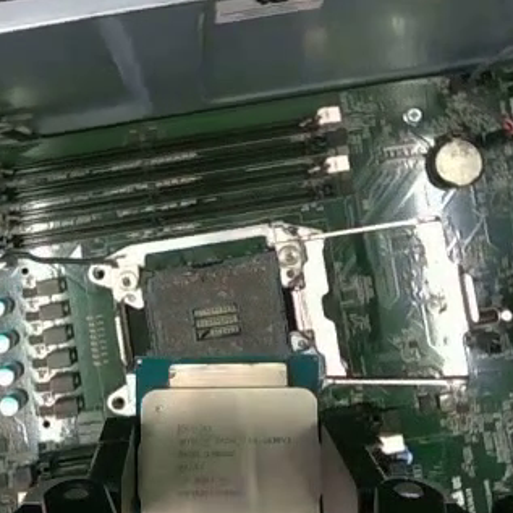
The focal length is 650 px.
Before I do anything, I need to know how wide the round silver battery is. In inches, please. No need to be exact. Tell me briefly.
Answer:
Close to 1 inch.
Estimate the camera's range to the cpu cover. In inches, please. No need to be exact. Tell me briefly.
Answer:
That's 11 inches.
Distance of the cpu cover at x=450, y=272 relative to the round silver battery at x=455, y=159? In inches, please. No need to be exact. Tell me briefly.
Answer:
~2 inches
